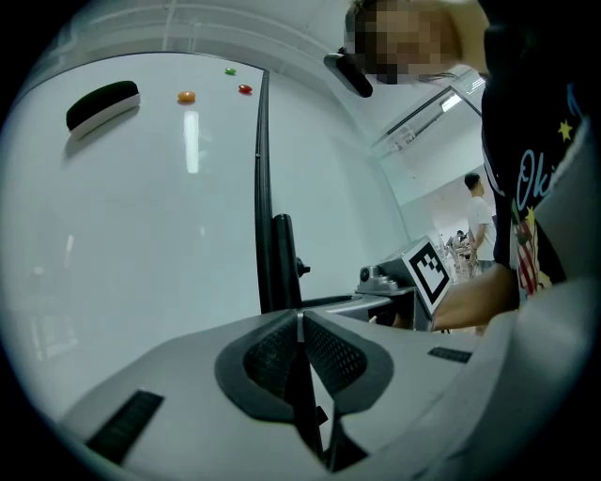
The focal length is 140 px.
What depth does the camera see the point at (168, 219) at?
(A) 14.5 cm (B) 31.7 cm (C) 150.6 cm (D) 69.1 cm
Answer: B
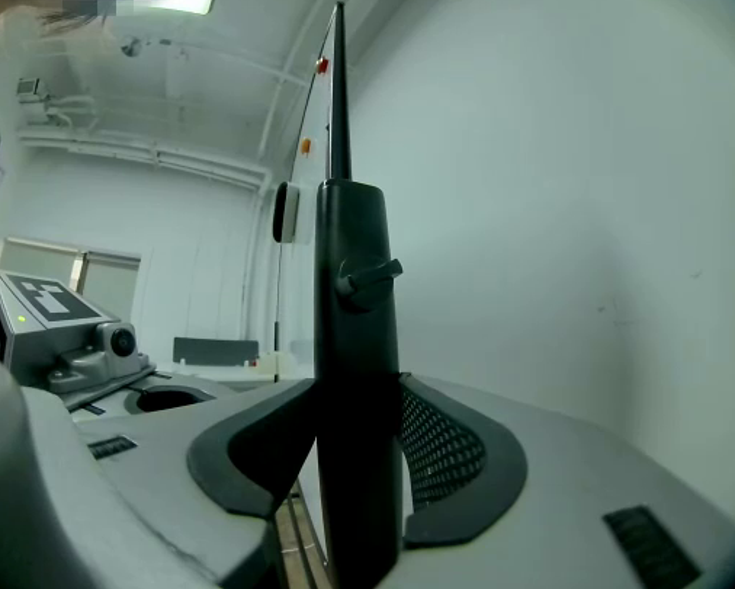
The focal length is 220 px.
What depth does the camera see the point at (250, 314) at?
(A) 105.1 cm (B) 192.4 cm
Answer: B
